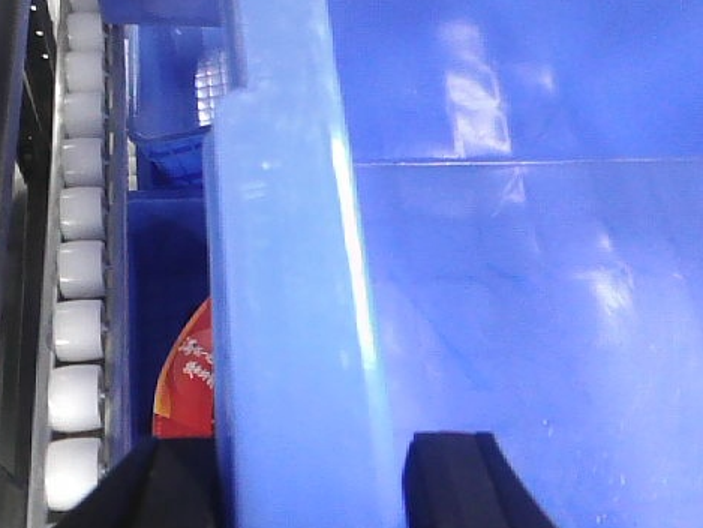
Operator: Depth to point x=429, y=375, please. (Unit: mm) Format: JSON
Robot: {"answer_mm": 290}
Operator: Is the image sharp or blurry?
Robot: Blurry
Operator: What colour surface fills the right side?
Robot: Shiny blue
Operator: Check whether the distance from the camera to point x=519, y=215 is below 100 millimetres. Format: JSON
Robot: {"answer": false}
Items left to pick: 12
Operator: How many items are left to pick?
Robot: There are 12 items left to pick.
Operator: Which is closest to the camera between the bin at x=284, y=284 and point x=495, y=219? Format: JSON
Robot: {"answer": "bin at x=284, y=284"}
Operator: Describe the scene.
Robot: A light blue, glossy object stands upright in front of the camera, between dark gripper fingers at the bottom edge. A row of white rollers runs down the left, and a red item with white writing is partly hidden behind the blue object. A shiny blue surface with bright reflections covers the right side.
